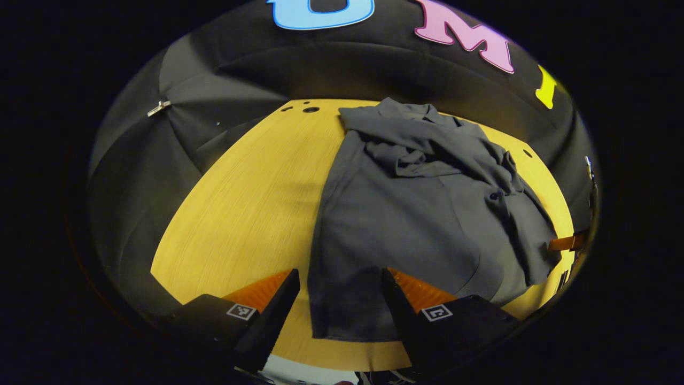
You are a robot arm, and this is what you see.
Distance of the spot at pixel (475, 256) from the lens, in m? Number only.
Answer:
0.157
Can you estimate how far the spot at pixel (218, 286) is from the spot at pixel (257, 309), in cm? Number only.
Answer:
14.0
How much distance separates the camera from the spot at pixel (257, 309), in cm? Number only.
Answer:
6.9
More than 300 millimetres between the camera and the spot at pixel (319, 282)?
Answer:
nope
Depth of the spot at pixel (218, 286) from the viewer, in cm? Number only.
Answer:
14.4
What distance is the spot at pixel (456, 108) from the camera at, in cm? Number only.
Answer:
42.9
